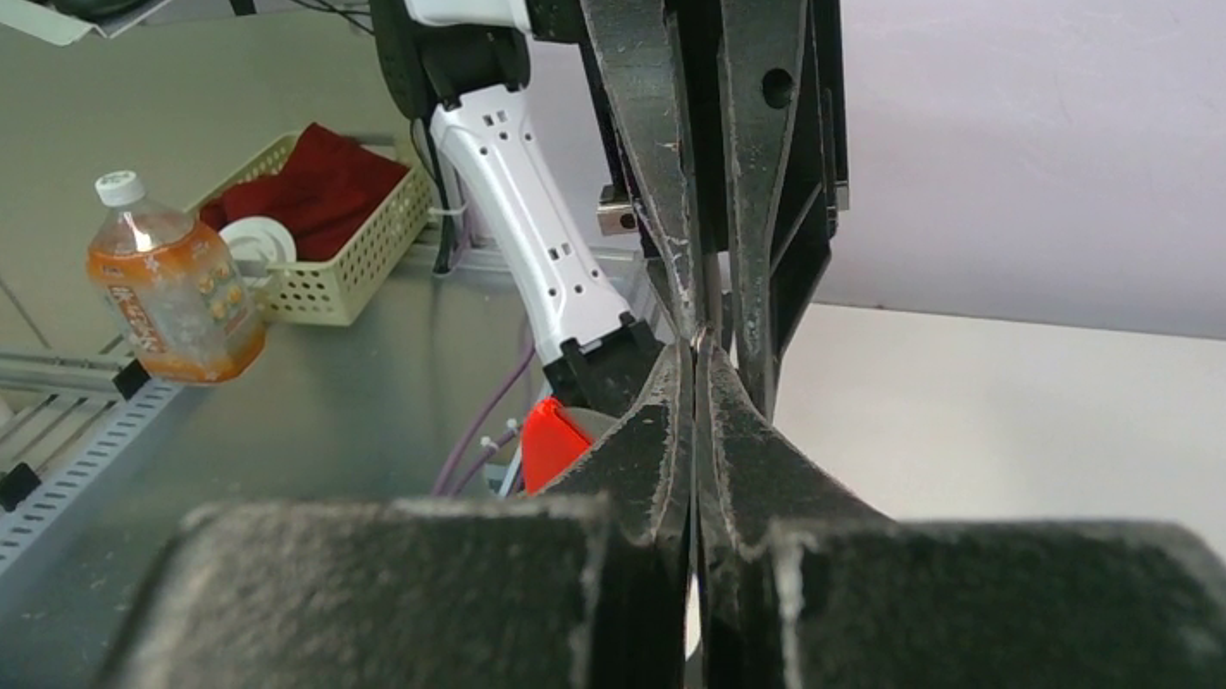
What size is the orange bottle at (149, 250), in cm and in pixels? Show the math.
True span ≈ 19.9 cm
Edges: (105, 177), (228, 378)
Span in pixels = sqrt((228 - 105)^2 + (378 - 177)^2) = 236 px
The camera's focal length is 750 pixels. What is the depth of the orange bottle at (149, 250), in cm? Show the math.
Depth = focal length * true span / span in pixels = 750 * 19.9 / 236 = 63.2 cm
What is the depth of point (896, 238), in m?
0.81
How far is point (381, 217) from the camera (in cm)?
78.8
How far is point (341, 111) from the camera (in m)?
0.92
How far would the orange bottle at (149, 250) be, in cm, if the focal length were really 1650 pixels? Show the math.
Depth = focal length * true span / span in pixels = 1650 * 19.9 / 236 = 139.1 cm
